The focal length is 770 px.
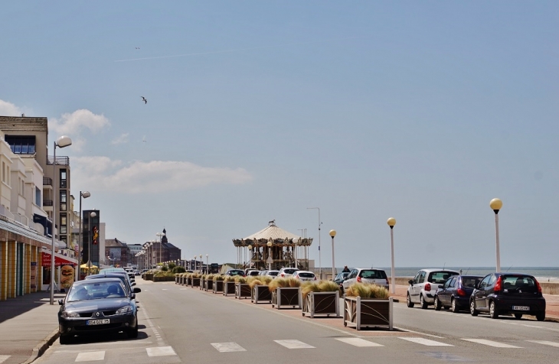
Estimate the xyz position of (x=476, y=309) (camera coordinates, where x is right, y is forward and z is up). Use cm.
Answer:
(671, 2633, -434)

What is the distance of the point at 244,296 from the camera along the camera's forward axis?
136ft

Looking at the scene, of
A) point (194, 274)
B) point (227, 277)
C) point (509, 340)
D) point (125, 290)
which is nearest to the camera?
point (509, 340)

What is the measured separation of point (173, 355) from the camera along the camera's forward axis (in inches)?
569

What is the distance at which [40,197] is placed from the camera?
6875cm

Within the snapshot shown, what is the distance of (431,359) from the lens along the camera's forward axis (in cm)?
1306

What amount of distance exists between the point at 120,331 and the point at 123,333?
1.64 metres

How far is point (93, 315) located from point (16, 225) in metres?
25.5

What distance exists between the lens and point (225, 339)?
17.5 meters

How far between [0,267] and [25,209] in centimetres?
1866

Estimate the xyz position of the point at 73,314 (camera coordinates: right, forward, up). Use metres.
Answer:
(-4.81, 18.09, -3.11)

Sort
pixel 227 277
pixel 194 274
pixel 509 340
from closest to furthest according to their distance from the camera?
pixel 509 340 < pixel 227 277 < pixel 194 274

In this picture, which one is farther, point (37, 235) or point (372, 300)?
point (37, 235)

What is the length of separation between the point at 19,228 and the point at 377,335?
28317 mm

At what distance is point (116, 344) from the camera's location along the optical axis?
17.4m

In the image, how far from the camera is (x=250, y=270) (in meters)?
64.6

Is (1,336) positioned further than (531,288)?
No

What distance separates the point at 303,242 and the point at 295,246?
1653 mm

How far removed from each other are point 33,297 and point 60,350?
30.1m

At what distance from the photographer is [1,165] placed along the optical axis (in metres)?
45.7

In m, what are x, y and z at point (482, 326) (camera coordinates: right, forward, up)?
(5.67, 21.67, -4.04)

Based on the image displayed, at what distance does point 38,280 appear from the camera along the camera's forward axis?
5631 centimetres

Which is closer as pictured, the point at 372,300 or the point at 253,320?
the point at 372,300
